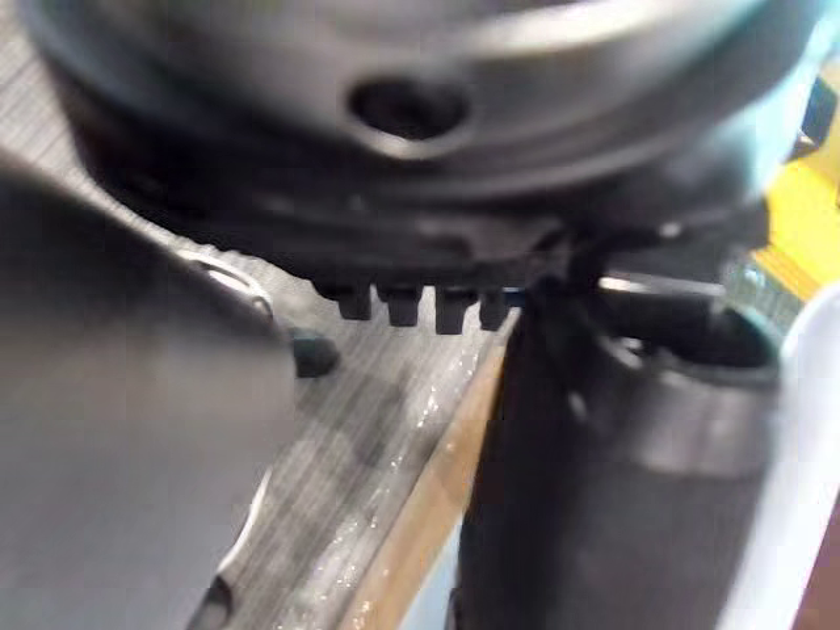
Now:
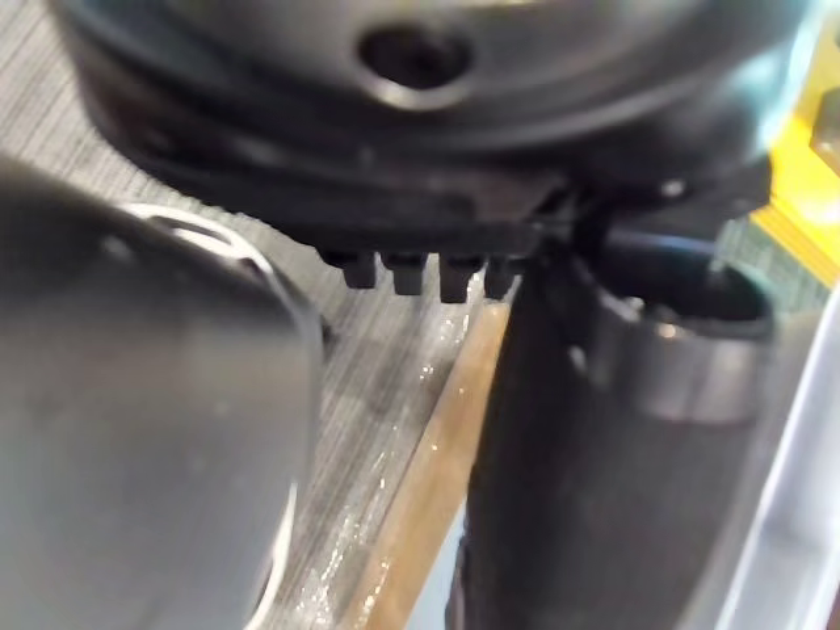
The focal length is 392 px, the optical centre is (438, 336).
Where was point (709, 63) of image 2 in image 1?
moved
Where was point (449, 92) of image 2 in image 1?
moved
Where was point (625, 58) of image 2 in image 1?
moved
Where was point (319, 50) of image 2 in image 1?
moved
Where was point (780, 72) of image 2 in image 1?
moved
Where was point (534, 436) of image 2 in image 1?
on the gripper
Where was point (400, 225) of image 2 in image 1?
on the gripper
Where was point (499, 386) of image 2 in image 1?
on the gripper
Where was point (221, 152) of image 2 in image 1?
on the gripper
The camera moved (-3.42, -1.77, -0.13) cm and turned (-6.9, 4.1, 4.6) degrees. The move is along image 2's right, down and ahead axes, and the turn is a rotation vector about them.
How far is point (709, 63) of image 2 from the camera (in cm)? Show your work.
Same point in image 1: it moved, so can't triangulate
Depth ≈ 4.0 cm
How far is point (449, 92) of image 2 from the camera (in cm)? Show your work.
Same point in image 1: it moved, so can't triangulate
Depth ≈ 4.3 cm
